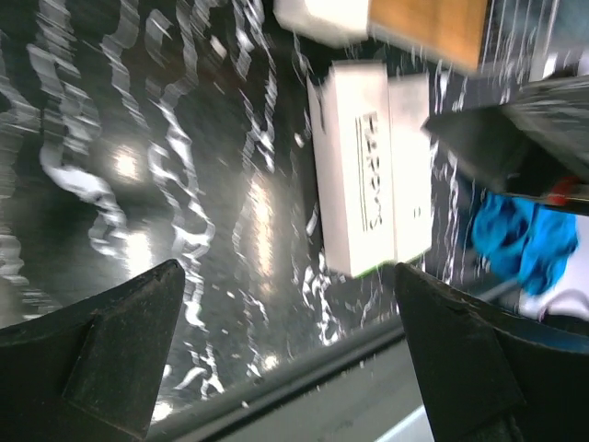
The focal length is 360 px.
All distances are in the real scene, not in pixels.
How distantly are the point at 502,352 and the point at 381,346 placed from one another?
1.199 ft

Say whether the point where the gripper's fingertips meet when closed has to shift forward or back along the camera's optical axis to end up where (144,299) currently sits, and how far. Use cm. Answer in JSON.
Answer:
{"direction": "back", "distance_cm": 4.2}

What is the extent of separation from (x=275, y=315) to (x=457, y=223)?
0.948 ft

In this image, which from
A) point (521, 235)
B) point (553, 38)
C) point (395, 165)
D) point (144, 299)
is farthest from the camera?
point (521, 235)

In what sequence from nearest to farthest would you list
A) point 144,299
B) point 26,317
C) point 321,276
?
point 144,299, point 26,317, point 321,276

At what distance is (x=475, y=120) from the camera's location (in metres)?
0.235

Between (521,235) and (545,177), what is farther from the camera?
(521,235)

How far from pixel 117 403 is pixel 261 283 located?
201 millimetres

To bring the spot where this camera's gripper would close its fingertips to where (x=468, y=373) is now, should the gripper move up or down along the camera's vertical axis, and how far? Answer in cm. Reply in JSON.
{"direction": "down", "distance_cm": 1.8}

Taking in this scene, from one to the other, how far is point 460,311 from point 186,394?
0.784ft

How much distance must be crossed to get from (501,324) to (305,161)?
0.229 metres

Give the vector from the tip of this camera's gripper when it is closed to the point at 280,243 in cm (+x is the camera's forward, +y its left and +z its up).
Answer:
(14.7, 1.1, 0.4)

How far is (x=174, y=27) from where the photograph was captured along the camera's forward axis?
0.217 metres

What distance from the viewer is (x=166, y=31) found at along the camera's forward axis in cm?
21.5

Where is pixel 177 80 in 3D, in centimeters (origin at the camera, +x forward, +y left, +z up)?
(22.4, 7.4, 9.0)

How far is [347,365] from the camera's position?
0.385 metres

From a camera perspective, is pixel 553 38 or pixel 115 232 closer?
pixel 115 232

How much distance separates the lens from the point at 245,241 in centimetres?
27.5

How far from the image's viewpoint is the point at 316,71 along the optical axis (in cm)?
28.7

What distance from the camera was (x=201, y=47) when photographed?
229 mm

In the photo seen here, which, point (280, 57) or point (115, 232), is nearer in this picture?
point (115, 232)

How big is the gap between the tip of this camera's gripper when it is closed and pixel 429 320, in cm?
5.8

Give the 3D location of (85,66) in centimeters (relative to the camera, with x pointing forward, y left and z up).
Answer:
(19.3, 11.5, 8.6)

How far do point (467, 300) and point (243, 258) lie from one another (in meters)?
0.197

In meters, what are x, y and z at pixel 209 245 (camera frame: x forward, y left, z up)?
(0.258, 0.062, -0.015)

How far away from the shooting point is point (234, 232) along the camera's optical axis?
26.8 centimetres

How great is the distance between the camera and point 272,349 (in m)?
0.312
